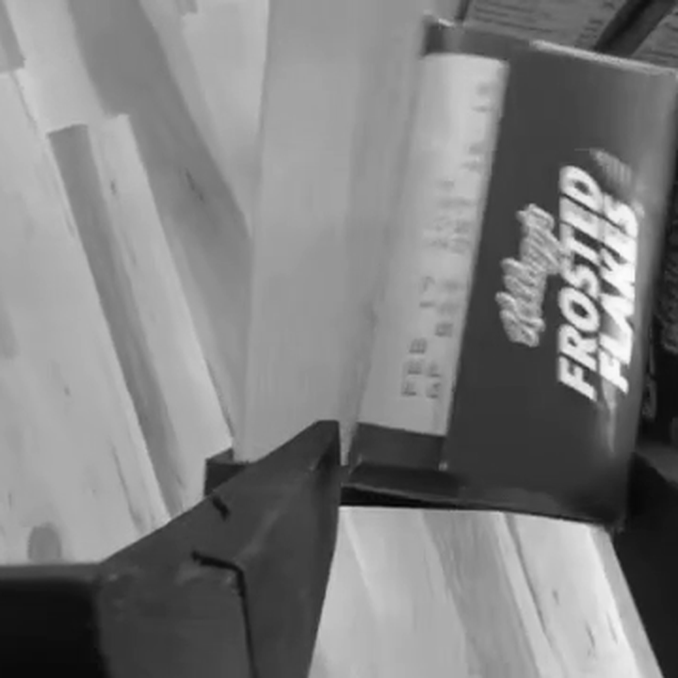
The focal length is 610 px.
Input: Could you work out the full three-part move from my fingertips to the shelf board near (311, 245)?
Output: Left: 5 cm, up: 1 cm and forward: 11 cm
